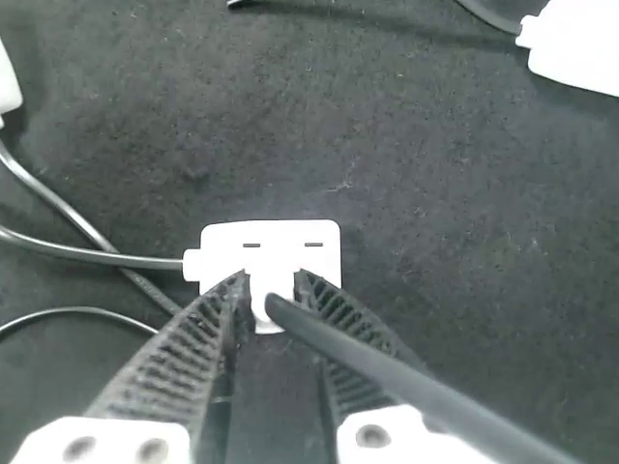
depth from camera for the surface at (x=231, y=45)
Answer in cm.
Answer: 18.3
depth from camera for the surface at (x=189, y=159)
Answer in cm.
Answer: 17.5
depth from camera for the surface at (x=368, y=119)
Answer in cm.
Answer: 17.7
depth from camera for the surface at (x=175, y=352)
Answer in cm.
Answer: 9.5
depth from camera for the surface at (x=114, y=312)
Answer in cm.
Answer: 16.4
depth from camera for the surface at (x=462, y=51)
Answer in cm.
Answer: 18.2
